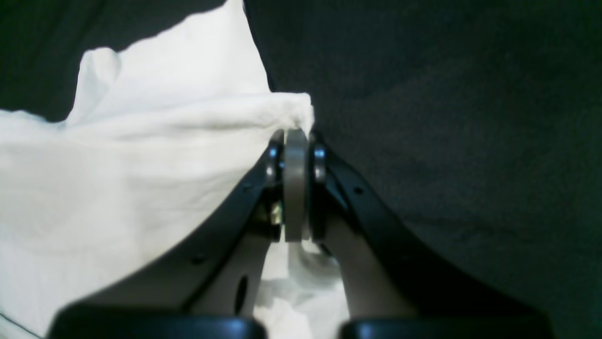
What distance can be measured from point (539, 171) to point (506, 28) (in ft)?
0.344

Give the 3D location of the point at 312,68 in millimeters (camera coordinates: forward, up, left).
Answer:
(207, 82, -8)

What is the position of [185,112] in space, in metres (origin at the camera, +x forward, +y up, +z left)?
(0.191, 0.043, 0.086)

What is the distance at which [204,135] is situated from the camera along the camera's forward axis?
195 mm

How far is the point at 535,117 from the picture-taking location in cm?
17.8

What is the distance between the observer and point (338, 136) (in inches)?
7.92

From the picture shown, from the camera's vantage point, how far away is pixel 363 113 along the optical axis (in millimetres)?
199

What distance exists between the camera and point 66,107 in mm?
246

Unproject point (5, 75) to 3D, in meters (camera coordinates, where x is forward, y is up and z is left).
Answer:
(0.262, 0.098, 0.309)

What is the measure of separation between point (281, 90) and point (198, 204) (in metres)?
0.113

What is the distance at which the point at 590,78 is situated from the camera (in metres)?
0.174

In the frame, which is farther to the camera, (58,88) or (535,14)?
(58,88)

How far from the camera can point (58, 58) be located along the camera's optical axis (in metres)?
0.251

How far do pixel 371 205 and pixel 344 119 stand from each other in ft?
0.441

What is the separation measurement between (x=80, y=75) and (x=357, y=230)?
27.4 centimetres

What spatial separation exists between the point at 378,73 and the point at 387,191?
0.297 ft

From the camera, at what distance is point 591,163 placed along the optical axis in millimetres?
172

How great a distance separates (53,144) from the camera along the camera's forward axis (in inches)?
8.56

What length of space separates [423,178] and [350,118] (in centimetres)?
7.0
